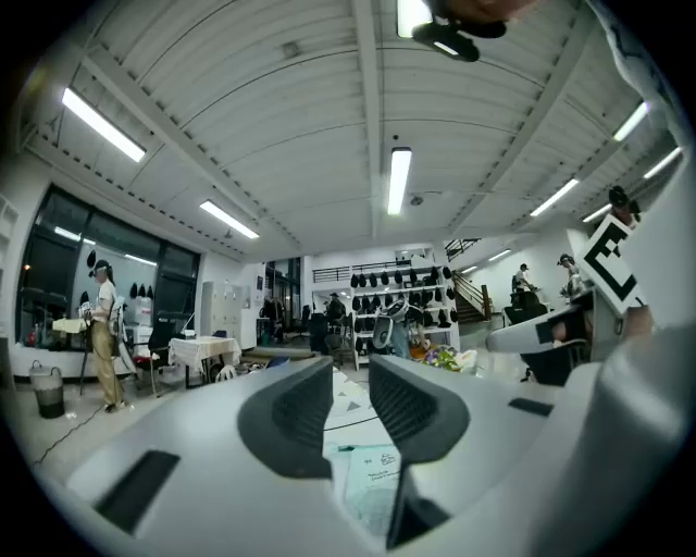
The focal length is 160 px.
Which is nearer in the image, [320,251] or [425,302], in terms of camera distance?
[425,302]

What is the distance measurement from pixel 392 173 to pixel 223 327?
13.136 ft

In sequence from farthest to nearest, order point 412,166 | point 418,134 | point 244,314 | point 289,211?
point 244,314, point 289,211, point 412,166, point 418,134

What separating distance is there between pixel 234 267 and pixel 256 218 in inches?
80.57

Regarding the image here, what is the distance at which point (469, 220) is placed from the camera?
10.502 ft

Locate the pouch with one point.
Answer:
(375, 478)

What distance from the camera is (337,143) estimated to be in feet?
4.980

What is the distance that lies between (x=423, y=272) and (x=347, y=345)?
86.01 inches

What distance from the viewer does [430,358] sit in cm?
44.6

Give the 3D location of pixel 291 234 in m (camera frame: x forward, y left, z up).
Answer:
(3.488, 1.277, 0.968)

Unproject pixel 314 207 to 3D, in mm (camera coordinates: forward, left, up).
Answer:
(2651, 590, 1208)

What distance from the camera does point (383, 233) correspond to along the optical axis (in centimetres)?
379.7

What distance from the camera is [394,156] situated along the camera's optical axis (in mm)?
1388

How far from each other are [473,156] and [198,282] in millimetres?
5372

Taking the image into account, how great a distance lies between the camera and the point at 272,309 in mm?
4400

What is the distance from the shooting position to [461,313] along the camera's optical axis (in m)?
5.040

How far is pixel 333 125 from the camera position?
1305mm

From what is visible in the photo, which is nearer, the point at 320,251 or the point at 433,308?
the point at 433,308
